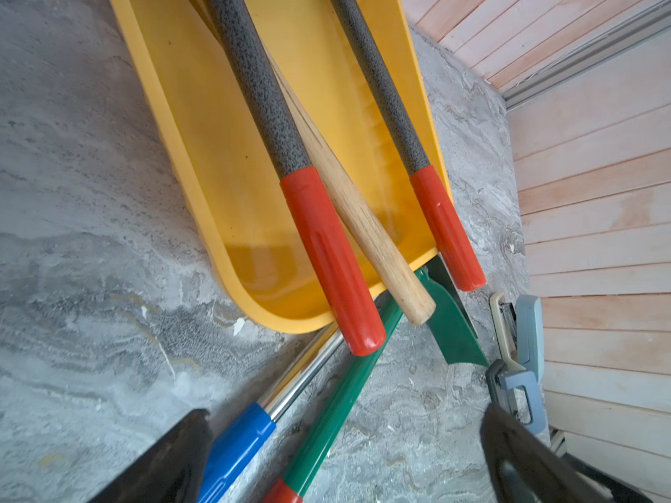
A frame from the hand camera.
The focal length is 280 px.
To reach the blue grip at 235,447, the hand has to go left.
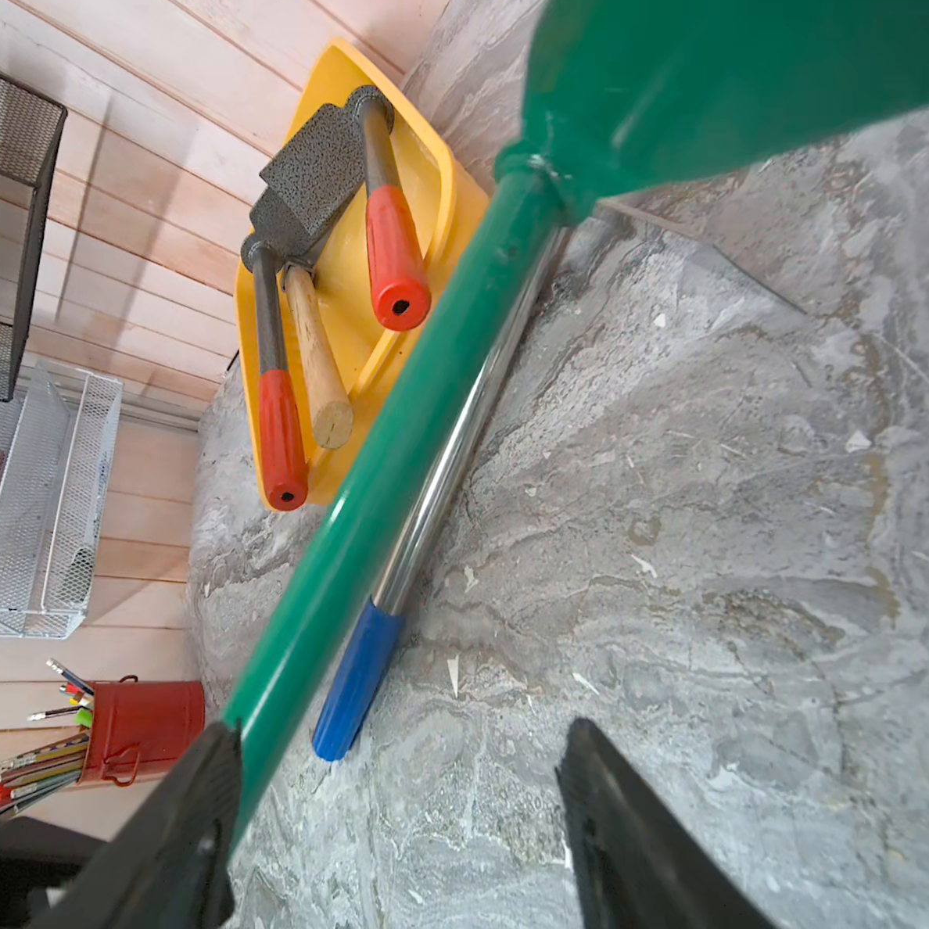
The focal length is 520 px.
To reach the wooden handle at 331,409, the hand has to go left.
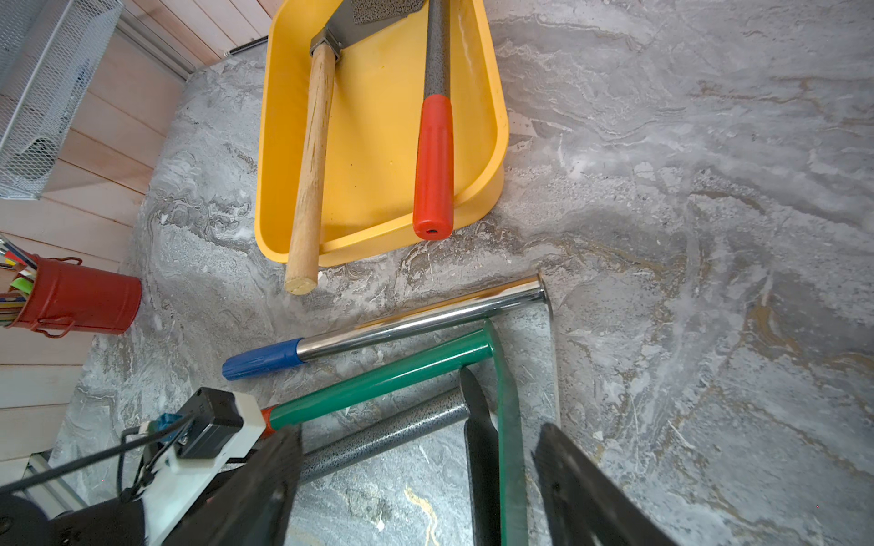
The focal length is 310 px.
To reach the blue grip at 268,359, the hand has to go left.
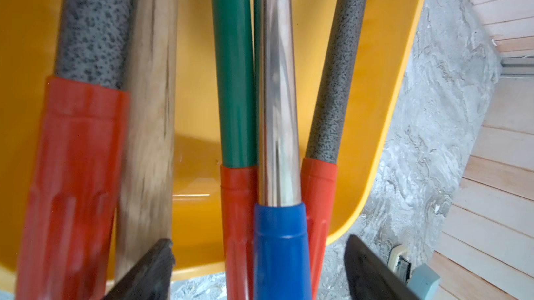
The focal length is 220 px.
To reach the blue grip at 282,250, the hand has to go right.
